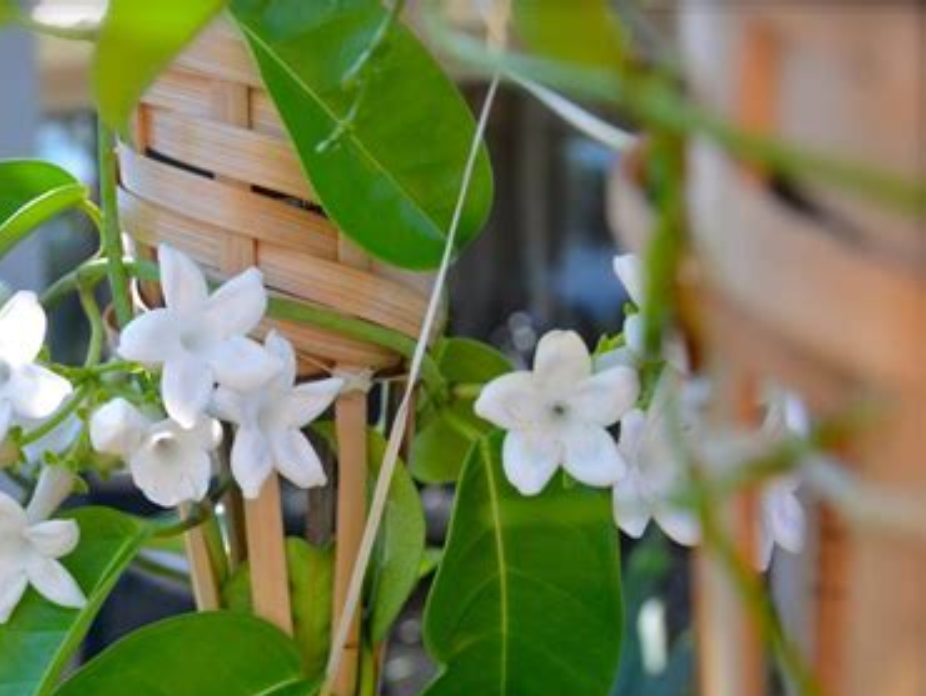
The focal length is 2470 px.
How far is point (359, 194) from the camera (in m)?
0.683
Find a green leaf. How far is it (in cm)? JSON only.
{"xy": [1, 684], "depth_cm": 70.4}
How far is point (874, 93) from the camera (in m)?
0.446
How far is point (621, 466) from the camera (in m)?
0.671
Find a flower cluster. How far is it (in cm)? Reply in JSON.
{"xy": [63, 426], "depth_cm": 72.0}
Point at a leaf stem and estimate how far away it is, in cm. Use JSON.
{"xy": [113, 226], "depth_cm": 70.8}
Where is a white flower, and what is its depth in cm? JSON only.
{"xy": [198, 336], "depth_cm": 64.9}
